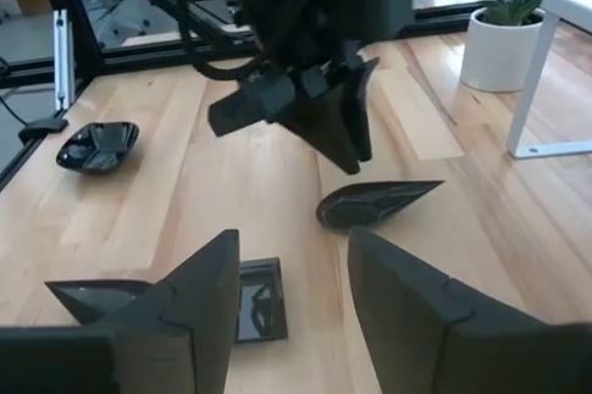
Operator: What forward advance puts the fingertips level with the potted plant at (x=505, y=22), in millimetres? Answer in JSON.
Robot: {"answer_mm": 354}
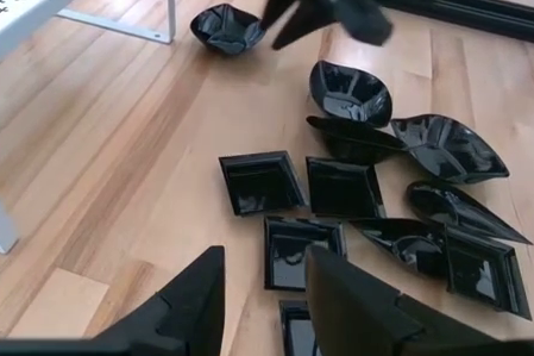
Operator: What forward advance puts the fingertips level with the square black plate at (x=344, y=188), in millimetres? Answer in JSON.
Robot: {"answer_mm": 215}
